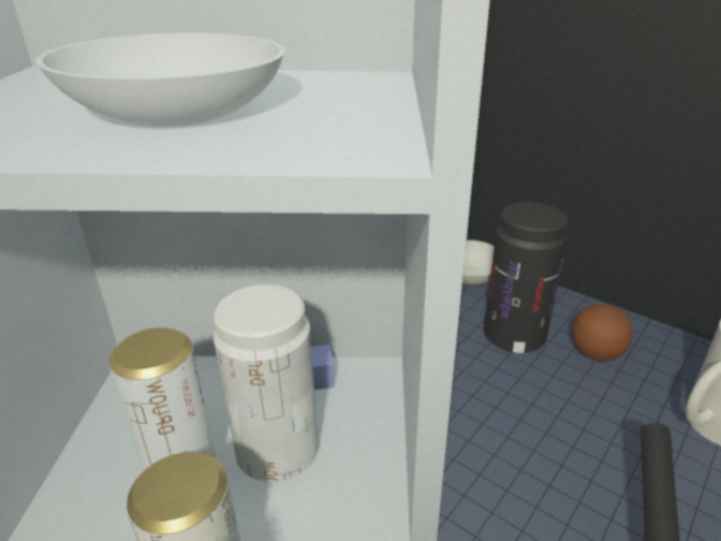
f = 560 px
> Calculate the distance from the jar seen at (267, 380) to the spot at (184, 366). Report lengths in inches. Leave out the unit.
2.2
> In this picture, how far from the camera is the jar seen at (267, 380) in inches? Leave out the unit.
15.5
> What's the distance between the bowl seen at (164, 61) and the can seen at (161, 394) in inches? Leave out the unit.
8.6
> Checking: how far is the bowl seen at (164, 61) from my camera right now in inches? Leave out the unit.
14.7
> What's the length of the vector from the spot at (112, 437) to the spot at (431, 461) in inches? Leave out the unit.
11.8
> What distance separates the spot at (429, 536) from the spot at (180, 96) in inches? Leave out the unit.
12.6
